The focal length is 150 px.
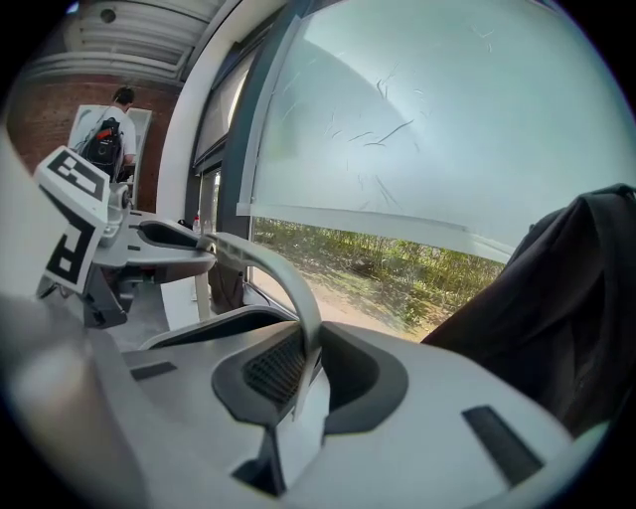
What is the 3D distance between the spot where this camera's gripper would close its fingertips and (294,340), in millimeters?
21

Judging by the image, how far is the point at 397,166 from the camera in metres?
0.260

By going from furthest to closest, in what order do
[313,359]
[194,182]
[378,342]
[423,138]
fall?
1. [194,182]
2. [423,138]
3. [313,359]
4. [378,342]

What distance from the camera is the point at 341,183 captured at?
0.336 metres

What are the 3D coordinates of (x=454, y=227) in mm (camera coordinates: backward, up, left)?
(-215, 42, -250)

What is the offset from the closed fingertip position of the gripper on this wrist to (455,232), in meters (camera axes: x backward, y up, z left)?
(-0.108, 0.086, -0.258)

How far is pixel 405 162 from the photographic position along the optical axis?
24.9cm

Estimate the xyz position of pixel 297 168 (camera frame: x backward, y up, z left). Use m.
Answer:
(-0.410, 0.242, 0.059)

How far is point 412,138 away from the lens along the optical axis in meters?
0.231

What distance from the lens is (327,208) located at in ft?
1.198

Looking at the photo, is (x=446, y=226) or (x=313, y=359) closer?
(x=313, y=359)

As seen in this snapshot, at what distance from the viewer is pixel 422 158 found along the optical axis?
22.9 centimetres

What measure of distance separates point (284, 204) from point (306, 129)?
240mm

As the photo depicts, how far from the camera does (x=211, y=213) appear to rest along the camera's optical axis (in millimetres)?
1021

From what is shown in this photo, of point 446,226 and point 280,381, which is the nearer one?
point 280,381

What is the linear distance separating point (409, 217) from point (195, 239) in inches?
13.84

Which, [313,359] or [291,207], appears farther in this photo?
[291,207]

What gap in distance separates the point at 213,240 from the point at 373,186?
303 mm

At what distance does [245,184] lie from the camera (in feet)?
1.713

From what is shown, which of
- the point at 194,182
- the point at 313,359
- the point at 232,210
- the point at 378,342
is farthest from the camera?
the point at 194,182

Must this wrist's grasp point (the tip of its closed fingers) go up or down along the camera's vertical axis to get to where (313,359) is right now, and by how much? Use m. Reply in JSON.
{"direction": "down", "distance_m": 0.030}

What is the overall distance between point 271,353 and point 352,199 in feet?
1.066

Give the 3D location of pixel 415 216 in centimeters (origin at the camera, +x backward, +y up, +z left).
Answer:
(-25.4, 6.5, -18.8)

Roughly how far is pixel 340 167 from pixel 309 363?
37.5 cm

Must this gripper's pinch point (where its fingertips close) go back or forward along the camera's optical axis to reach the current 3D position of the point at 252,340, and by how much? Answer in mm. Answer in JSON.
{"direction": "back", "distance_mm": 36}

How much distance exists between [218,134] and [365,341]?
161.2 centimetres

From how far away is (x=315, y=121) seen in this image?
1.171 feet
